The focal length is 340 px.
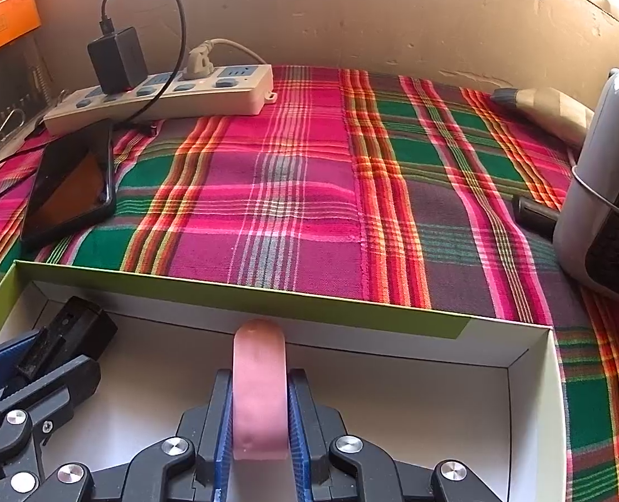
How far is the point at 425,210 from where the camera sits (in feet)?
0.655

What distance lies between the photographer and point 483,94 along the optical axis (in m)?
0.353

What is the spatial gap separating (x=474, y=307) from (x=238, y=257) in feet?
0.397

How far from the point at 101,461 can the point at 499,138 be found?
1.231ft

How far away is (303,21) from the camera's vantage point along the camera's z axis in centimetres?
35.7

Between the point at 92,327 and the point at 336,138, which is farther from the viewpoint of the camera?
the point at 336,138

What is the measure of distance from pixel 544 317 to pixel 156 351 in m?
0.196

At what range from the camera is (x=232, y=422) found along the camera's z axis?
3.75 inches

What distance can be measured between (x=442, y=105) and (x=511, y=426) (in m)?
0.306

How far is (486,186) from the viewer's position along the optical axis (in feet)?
0.738

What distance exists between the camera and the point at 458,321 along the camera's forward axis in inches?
4.37

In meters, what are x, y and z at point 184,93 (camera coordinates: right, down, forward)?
(-0.105, -0.145, 0.270)

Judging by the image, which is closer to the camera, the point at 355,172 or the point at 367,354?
the point at 367,354

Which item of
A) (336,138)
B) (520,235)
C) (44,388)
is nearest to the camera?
(44,388)

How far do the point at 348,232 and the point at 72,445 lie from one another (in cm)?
17.0

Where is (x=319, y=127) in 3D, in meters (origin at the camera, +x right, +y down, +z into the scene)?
(0.010, -0.100, 0.266)

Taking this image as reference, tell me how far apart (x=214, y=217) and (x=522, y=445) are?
191 millimetres

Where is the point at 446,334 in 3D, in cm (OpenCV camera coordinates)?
(5.2, 2.9, 11.7)

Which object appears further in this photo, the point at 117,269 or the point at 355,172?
the point at 355,172

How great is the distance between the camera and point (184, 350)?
13.3 centimetres

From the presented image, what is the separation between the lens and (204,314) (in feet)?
0.422

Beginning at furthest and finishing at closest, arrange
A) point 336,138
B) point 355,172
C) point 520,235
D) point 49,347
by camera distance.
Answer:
point 336,138, point 355,172, point 520,235, point 49,347

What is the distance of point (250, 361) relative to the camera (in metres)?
0.107
